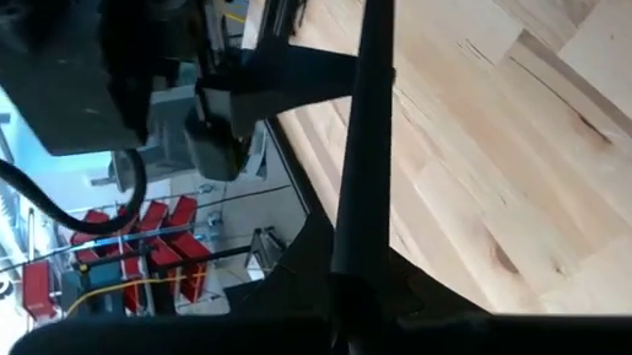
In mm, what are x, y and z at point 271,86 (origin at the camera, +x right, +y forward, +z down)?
(-20, 176, -41)

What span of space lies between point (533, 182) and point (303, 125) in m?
0.370

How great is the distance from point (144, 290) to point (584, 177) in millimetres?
2810

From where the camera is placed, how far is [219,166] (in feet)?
0.654

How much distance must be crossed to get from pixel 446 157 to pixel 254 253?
293.1 centimetres

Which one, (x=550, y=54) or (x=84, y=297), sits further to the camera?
(x=84, y=297)

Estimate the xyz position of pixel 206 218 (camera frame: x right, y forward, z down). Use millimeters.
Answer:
(-985, 3560, 363)

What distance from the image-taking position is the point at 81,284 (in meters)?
2.513

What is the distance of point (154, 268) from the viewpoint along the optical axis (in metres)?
2.775

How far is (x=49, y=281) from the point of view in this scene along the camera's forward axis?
3135 millimetres

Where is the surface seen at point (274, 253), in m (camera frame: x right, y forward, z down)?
(-0.320, 3.034, 0.577)

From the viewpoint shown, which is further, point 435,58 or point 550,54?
point 435,58

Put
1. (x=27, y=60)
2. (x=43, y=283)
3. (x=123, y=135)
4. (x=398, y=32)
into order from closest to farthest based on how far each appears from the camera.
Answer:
1. (x=27, y=60)
2. (x=123, y=135)
3. (x=398, y=32)
4. (x=43, y=283)

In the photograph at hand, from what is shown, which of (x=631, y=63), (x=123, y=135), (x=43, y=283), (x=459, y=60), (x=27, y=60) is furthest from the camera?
(x=43, y=283)

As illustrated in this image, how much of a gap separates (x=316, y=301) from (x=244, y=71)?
0.466 feet

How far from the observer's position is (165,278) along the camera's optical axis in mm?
2795

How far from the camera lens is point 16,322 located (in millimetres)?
3233

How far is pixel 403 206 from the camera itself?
42.3cm

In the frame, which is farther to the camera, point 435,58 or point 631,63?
point 435,58

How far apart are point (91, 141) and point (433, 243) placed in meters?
0.332

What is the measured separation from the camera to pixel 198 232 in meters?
3.501

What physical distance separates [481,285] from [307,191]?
310 mm

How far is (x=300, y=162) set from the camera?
0.633 m
